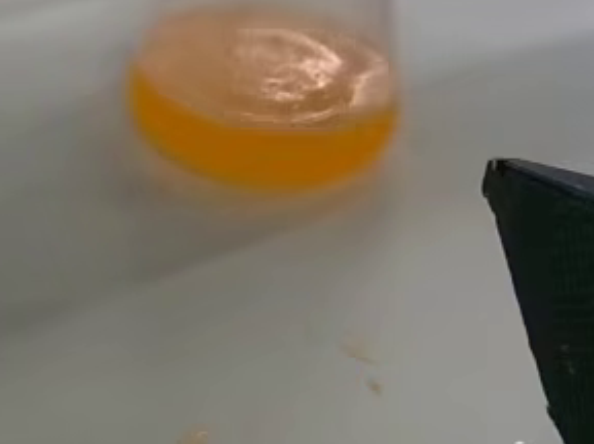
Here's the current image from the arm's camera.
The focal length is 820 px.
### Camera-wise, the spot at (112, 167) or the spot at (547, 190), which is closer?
The spot at (547, 190), by the look of it.

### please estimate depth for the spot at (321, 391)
It's 7.3in away.

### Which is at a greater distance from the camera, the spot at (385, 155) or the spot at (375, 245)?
That's the spot at (385, 155).

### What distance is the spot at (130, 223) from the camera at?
It's roughly 8.5in from the lens.

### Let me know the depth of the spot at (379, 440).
That's 7.0in.

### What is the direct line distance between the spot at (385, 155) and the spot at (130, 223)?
Around 3.4in.

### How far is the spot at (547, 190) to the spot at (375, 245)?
Looks like 5.2in.

